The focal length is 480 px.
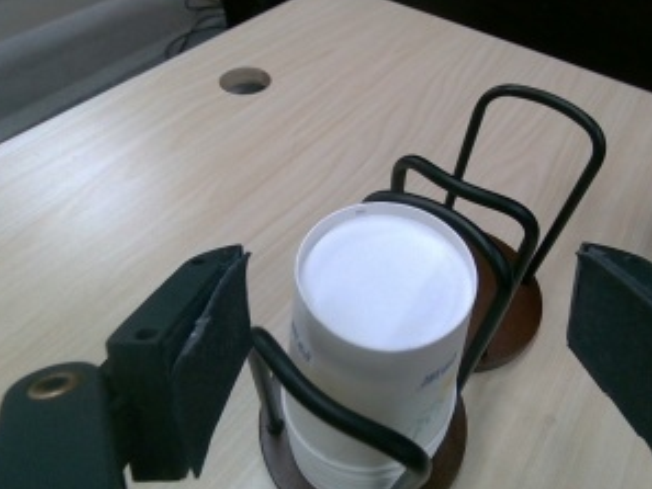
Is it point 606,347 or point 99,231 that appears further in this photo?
point 99,231

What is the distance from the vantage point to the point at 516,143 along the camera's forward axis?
0.407 m

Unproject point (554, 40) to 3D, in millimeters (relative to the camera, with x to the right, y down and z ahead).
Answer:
(349, -312, 698)

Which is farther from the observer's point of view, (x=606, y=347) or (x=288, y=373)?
(x=288, y=373)

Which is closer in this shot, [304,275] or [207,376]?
[207,376]

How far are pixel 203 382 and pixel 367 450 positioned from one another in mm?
122

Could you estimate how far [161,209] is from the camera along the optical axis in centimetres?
35.4

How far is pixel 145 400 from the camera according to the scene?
68 mm

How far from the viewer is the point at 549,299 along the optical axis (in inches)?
11.91

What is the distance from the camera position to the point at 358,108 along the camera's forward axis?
0.438m

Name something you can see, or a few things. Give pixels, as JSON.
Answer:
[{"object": "wire cup holder", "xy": [497, 215]}]

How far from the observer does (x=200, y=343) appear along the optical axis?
0.249ft

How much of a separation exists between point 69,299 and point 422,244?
242 mm

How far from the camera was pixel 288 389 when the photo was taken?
0.430 ft

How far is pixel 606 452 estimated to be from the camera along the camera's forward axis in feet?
0.788

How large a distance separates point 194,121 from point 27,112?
1319 millimetres

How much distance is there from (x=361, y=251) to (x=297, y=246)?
17.7 cm

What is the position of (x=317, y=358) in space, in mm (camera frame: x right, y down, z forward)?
(-3, 37, 154)
